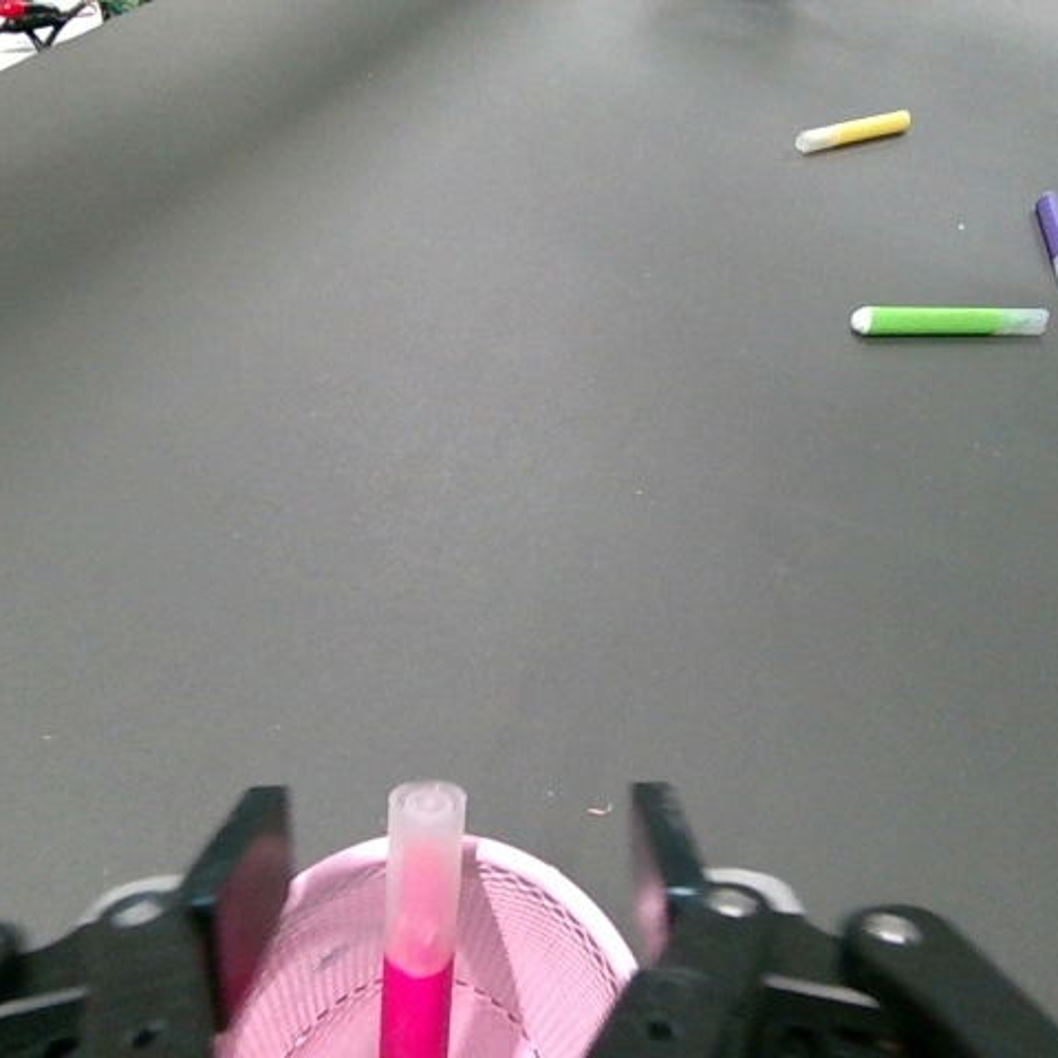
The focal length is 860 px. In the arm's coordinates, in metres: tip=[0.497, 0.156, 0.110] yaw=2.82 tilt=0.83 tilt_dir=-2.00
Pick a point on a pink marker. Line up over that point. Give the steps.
Pink marker: at (417, 937)
Going straight down, the gripper lands at: (457, 892)
Error right in the image ≈ -0.008 m
Error up in the image ≈ -0.008 m
Image right, in the arm's axes = (cos(yaw), sin(yaw)) = (cos(2.82), sin(2.82)) = (-0.949, 0.316)
Image up, in the arm's axes = (-sin(yaw), cos(yaw)) = (-0.316, -0.949)
Move = error right × image right + error up × image up = -0.008 × (-0.949, 0.316) + (-0.008) × (-0.316, -0.949) = (0.010, 0.005) m
Target = tip + move = (0.497, 0.156) + (0.010, 0.005) = (0.507, 0.161) m
Length of the move = √(0.010² + 0.005²) = 0.011 m
Lined up to begin with (within 0.02 m)? 0.011 < 0.02, so yes
